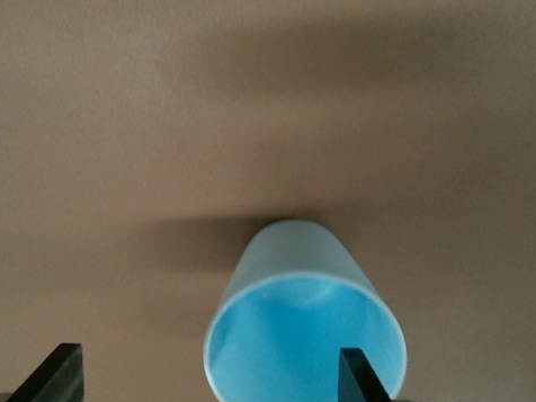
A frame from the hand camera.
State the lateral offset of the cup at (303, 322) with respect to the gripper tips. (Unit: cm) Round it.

5 to the right

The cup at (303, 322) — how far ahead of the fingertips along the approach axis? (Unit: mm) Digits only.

76

